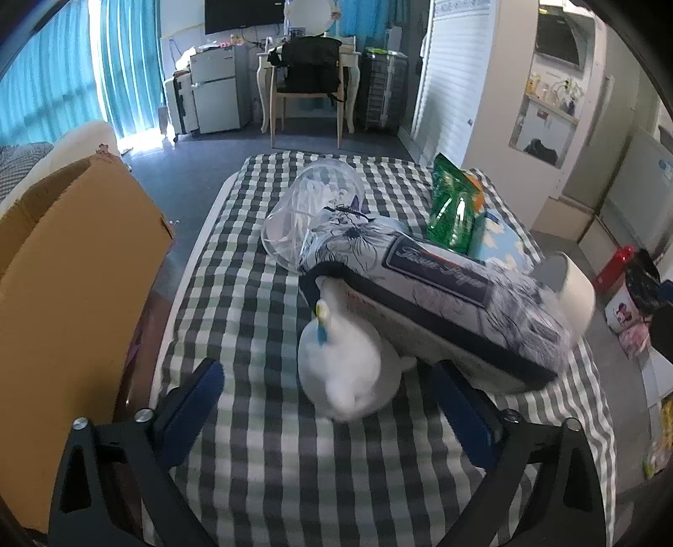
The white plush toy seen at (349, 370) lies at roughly 9.8 centimetres from the camera.
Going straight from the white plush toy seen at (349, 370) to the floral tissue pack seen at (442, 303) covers 4.4 centimetres.
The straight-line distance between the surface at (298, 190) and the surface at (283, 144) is 171.5 centimetres.
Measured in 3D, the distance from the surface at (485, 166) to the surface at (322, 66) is 103.0 centimetres.
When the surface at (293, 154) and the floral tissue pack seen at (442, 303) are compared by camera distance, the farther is the surface at (293, 154).
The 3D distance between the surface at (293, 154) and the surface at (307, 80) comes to 133.1 centimetres.
